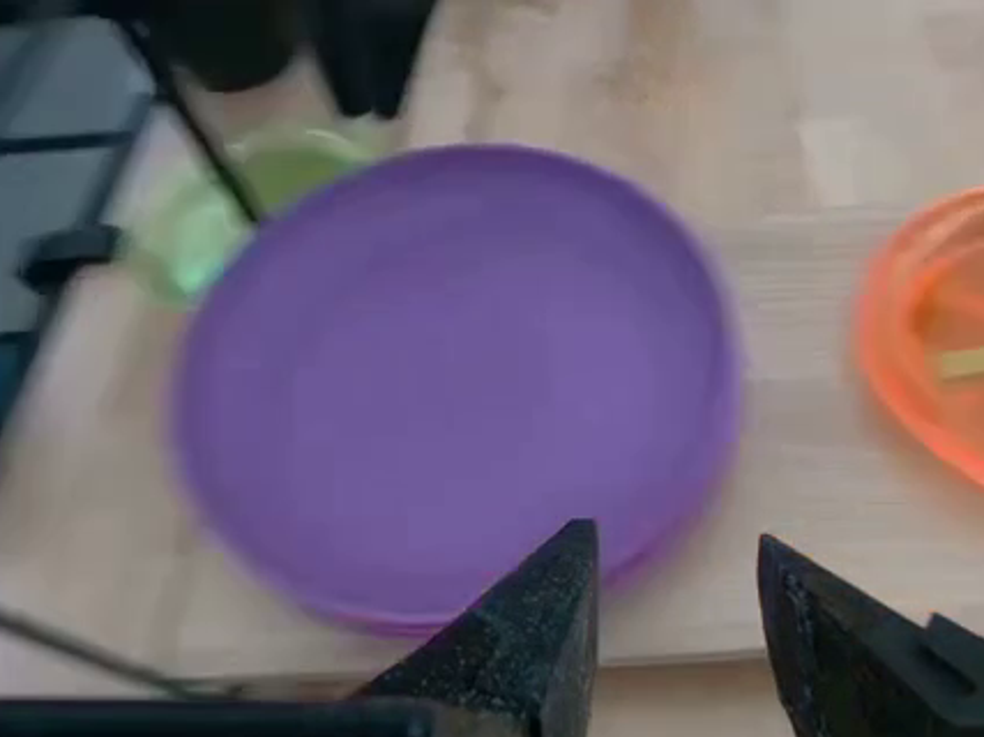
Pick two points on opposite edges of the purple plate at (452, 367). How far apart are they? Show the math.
True span ≈ 18.7 cm
Opposite edges: (181, 456), (724, 311)
Span in the image = √((724 - 181)² + (456 - 311)²) = 562 px
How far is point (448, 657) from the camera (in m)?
0.066
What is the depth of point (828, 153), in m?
0.410
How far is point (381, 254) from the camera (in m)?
0.294
